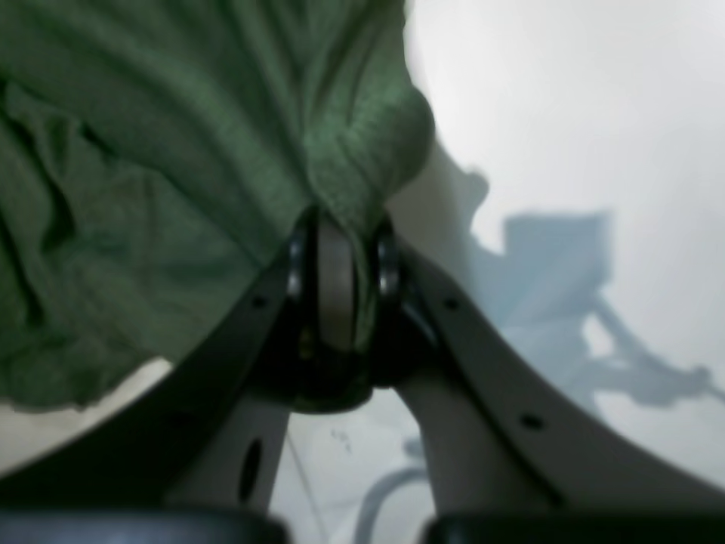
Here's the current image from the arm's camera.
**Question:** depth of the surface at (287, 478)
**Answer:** 264 millimetres

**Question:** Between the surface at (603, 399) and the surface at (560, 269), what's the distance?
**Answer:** 69 millimetres

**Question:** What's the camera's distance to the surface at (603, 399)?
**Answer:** 206 millimetres

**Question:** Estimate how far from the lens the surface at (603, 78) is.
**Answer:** 178 millimetres

